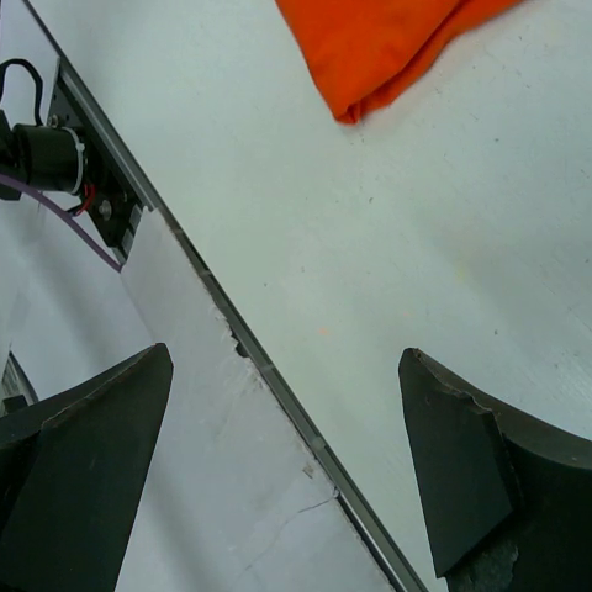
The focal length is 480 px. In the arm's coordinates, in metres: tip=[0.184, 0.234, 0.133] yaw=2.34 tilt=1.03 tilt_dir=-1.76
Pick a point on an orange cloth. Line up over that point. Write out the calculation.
Orange cloth: pixel (366, 48)
Going straight down, the gripper lands at: (460, 318)
Offset right in the image ≈ -0.040 m
Offset up in the image ≈ 0.129 m
Image right, in the arm's axes = (cos(yaw), sin(yaw)) = (cos(2.34), sin(2.34)) = (-0.696, 0.718)
Image up, in the arm's axes = (-sin(yaw), cos(yaw)) = (-0.718, -0.696)
Move = offset right * image right + offset up * image up = -0.040 * (-0.696, 0.718) + 0.129 * (-0.718, -0.696) = (-0.065, -0.119) m
New position = tip + move = (0.184, 0.234) + (-0.065, -0.119) = (0.119, 0.115) m
Distance to move = sqrt((-0.065)^2 + (-0.119)^2) = 0.136 m
Lined up before the move (within 0.02 m)? 0.136 >= 0.02, so no
